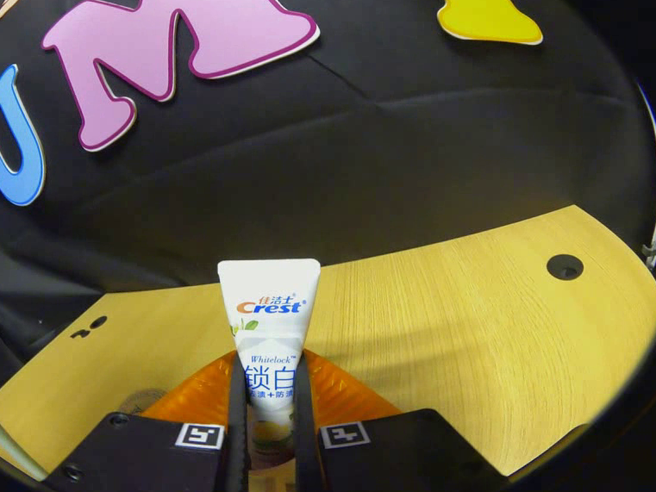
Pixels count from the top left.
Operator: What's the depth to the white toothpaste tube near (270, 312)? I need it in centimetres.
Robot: 11.4 cm
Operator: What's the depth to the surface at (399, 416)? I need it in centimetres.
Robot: 7.3 cm
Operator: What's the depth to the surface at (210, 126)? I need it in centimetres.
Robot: 27.2 cm
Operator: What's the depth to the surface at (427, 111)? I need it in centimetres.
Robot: 26.7 cm
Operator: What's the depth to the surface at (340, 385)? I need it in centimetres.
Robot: 10.6 cm
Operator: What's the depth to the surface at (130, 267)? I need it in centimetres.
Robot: 42.4 cm
